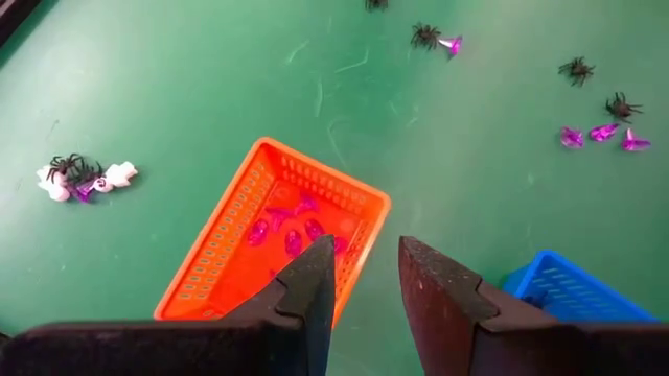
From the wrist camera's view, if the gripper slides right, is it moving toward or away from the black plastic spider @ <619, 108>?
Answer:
toward
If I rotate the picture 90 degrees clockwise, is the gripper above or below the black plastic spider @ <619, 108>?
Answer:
above
